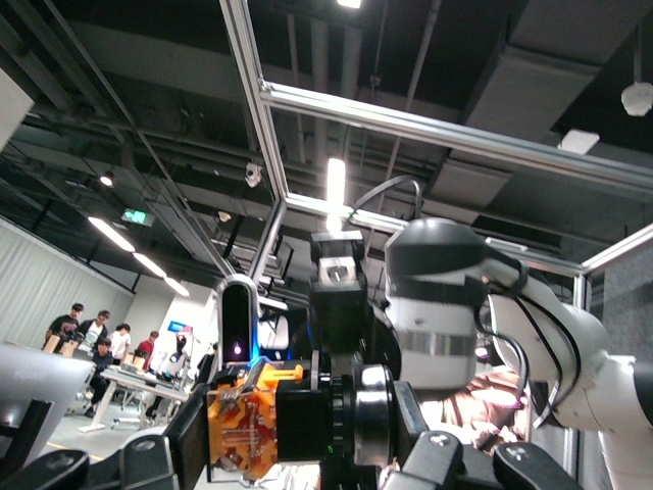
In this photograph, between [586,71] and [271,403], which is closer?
[271,403]

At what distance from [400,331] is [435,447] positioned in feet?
0.713

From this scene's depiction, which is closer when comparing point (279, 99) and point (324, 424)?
point (324, 424)

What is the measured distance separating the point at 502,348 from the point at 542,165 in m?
0.700

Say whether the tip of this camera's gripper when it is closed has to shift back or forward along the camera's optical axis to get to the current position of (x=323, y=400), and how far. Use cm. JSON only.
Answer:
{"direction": "back", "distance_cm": 3.3}

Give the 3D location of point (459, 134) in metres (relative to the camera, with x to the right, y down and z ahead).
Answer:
(0.316, -0.281, 0.963)

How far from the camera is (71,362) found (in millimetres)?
1005

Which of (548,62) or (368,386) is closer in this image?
(368,386)

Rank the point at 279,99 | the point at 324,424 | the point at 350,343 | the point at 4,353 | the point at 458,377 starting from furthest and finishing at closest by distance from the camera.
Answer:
the point at 279,99 > the point at 4,353 > the point at 458,377 > the point at 350,343 > the point at 324,424

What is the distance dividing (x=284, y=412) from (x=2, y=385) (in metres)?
0.944

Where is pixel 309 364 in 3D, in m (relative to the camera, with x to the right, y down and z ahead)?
(-0.008, 0.043, 0.147)

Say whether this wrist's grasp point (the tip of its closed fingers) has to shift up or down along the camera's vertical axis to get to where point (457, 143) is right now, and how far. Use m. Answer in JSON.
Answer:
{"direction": "up", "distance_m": 0.324}

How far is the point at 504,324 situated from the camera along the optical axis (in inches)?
16.57

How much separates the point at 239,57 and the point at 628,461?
99.3 centimetres

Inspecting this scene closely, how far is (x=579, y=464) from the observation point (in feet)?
3.927

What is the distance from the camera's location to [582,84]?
2.387 metres

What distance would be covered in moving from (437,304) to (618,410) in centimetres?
24.9

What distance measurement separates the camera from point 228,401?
0.428 feet

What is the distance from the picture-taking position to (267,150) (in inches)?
49.35

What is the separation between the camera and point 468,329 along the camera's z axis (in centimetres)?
32.3

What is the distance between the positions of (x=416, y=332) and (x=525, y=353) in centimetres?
16.0

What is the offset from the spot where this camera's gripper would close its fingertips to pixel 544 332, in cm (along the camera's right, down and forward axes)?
(23.1, 2.3, 24.0)

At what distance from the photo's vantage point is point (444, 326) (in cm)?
31.9

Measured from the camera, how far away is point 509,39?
7.600ft

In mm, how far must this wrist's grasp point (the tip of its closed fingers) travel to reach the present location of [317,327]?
68

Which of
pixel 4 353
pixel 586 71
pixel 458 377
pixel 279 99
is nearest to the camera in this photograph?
pixel 458 377

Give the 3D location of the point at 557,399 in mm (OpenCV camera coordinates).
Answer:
(243, 161, 419)
